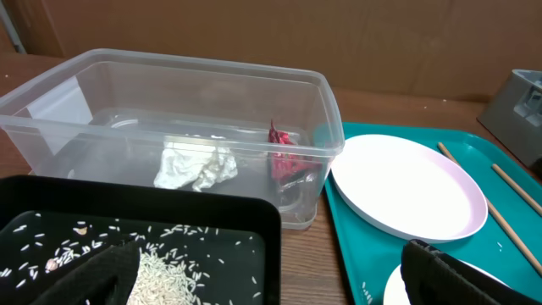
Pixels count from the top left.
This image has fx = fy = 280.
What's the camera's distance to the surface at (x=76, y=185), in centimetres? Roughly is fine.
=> roughly 26 centimetres
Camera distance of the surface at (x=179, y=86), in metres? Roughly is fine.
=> roughly 0.39 metres
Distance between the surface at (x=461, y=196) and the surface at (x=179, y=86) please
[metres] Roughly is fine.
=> roughly 0.40 metres
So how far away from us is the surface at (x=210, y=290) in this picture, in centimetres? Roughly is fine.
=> roughly 23 centimetres
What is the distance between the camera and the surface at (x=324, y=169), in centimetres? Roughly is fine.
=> roughly 25 centimetres
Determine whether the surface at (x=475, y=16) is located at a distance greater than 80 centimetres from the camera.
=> no
